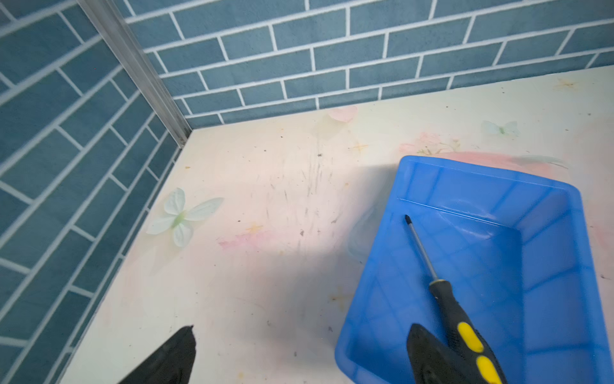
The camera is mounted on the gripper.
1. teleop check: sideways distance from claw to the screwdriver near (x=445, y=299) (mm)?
right: 124 millimetres
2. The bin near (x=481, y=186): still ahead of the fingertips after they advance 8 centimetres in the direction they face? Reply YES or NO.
YES
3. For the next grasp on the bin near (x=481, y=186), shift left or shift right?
right
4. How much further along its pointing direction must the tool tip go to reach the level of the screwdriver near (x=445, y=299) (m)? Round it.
roughly 0.07 metres
